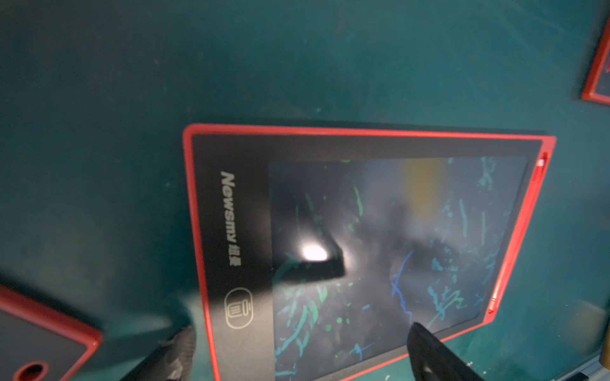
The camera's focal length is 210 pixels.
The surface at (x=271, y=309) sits 4 in from the camera.
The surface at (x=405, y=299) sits 5 in from the camera.
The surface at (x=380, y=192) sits 4 in from the camera.
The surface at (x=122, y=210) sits 3 in from the camera.
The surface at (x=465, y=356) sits 8 in from the camera.
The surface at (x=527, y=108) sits 5 in from the camera.
